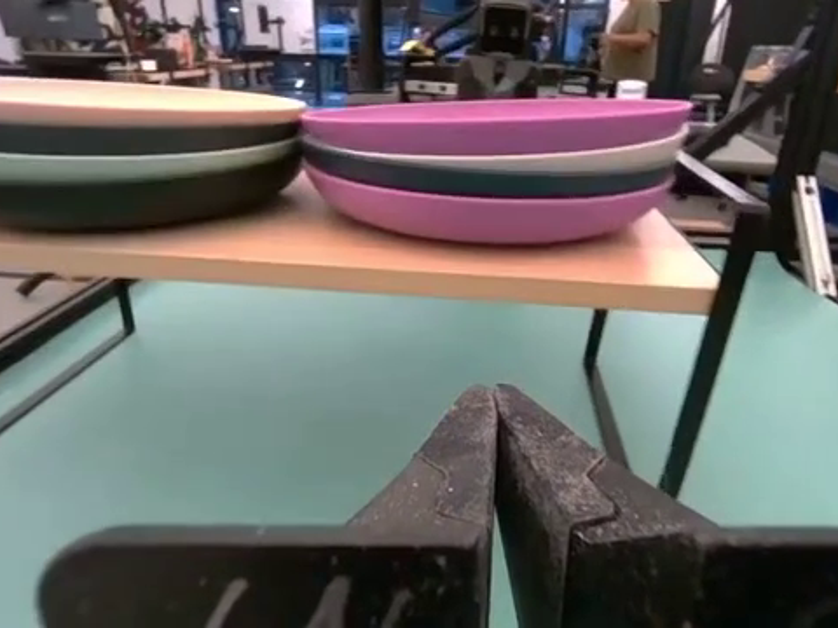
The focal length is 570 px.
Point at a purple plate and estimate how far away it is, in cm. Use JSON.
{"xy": [552, 124], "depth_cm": 21.0}
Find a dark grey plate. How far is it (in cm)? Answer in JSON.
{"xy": [409, 177], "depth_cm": 22.1}
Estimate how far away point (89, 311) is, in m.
0.514
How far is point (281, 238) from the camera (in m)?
0.253
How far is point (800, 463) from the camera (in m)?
0.343
